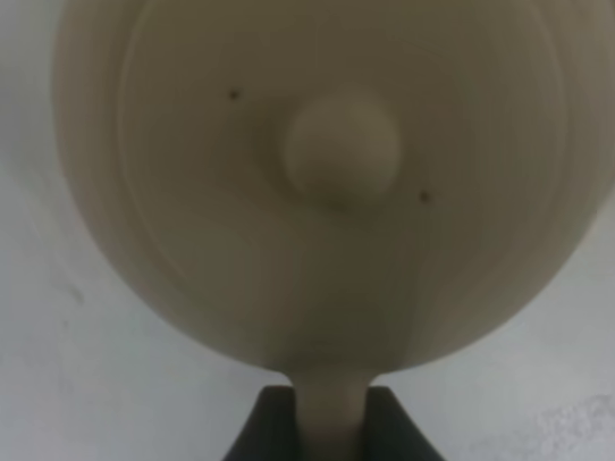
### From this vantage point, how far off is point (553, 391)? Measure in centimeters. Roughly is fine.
18

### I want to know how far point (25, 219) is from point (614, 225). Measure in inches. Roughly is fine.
6

